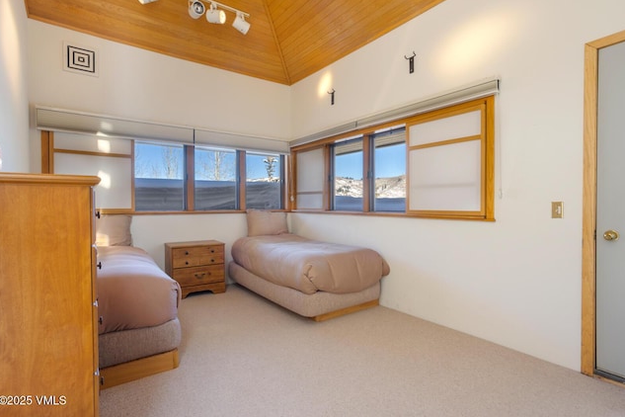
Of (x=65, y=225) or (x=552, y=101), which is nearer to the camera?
(x=65, y=225)

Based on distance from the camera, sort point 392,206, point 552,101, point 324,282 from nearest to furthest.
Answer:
point 552,101
point 324,282
point 392,206

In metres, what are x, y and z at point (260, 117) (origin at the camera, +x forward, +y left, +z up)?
(4.78, 0.76, 1.33)

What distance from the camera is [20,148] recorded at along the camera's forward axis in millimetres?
2776

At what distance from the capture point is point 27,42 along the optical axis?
127 inches

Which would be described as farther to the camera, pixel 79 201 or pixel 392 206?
pixel 392 206

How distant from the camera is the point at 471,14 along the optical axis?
2734 mm

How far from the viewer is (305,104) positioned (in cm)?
475

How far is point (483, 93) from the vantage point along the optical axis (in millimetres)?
2586

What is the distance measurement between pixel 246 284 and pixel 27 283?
290 cm

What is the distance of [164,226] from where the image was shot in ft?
13.3

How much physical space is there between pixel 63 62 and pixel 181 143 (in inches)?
54.4

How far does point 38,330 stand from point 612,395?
9.24 feet

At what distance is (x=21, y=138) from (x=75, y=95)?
89 cm

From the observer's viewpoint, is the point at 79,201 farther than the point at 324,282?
No

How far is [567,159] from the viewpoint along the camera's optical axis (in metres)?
2.18

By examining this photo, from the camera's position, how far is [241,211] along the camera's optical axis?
4635mm

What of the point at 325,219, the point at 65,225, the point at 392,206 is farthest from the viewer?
the point at 325,219

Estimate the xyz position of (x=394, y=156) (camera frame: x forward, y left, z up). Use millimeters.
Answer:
(3613, -906, 572)

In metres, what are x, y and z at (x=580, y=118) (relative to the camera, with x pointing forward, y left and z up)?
(2.12, -1.73, 0.58)

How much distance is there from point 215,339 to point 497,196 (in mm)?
2496

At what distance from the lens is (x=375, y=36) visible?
141 inches

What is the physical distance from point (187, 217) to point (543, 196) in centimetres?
377
